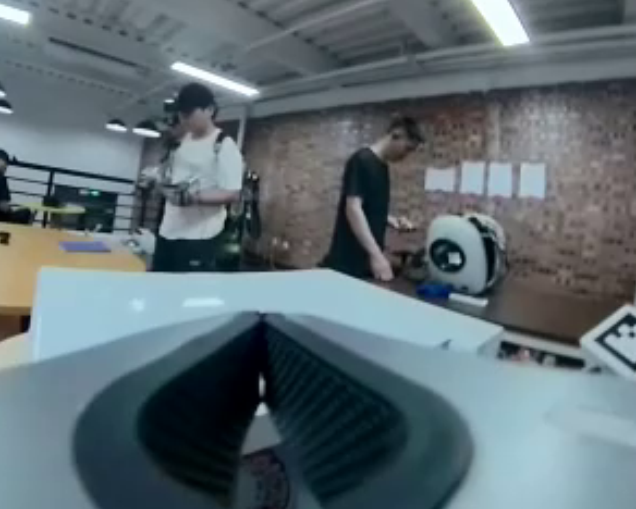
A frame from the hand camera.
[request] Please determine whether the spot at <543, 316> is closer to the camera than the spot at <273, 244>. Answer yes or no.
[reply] yes
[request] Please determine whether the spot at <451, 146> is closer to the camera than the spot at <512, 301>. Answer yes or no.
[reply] no
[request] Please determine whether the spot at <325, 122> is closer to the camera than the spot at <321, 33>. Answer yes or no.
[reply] no
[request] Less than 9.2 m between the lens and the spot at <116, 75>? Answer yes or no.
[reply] yes
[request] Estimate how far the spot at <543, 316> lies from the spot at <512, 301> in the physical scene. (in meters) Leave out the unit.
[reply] 0.22
